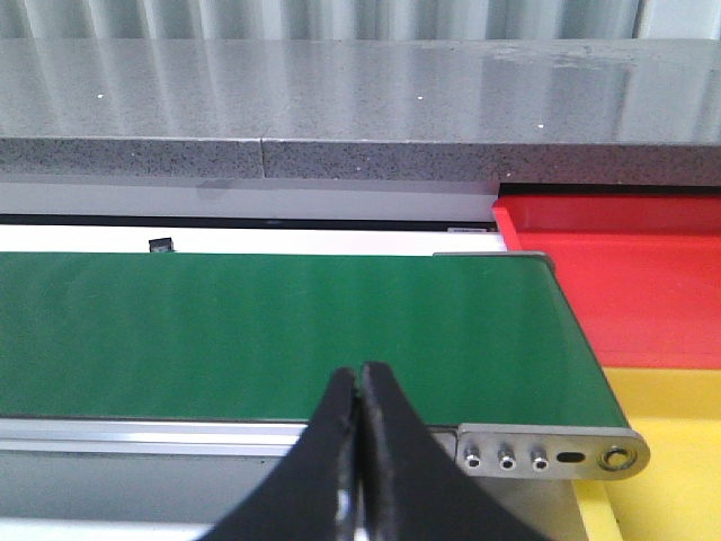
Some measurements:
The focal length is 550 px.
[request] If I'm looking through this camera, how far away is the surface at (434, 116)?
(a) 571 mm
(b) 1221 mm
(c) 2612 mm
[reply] (a) 571 mm
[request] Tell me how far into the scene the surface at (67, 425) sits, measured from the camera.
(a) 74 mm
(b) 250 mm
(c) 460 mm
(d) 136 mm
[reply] (b) 250 mm
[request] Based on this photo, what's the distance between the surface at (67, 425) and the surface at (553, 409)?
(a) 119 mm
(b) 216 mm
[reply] (b) 216 mm
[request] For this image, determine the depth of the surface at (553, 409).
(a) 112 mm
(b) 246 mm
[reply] (b) 246 mm
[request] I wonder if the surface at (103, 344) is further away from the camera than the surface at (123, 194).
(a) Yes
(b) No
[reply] (b) No
